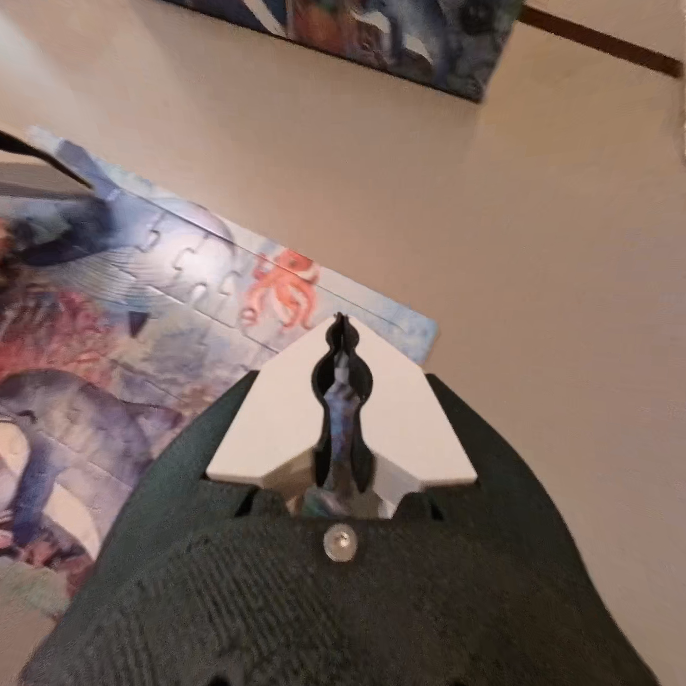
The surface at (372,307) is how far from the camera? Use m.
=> 0.176 m
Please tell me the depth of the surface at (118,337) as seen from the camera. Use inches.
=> 6.7 in
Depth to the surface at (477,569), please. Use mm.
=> 47 mm
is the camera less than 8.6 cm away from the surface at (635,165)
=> No
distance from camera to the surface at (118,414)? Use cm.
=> 15.9 cm
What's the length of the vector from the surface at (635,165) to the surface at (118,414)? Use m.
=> 0.374 m
